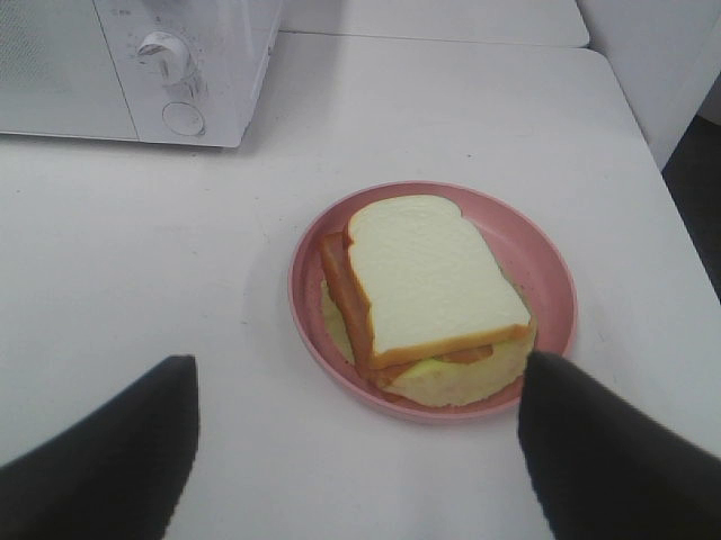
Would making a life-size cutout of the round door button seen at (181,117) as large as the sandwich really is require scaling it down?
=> no
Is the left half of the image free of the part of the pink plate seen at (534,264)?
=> yes
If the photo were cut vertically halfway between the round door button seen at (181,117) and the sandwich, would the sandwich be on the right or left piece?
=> right
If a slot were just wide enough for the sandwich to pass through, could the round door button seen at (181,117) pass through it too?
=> yes
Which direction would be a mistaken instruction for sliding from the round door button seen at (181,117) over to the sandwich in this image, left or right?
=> left
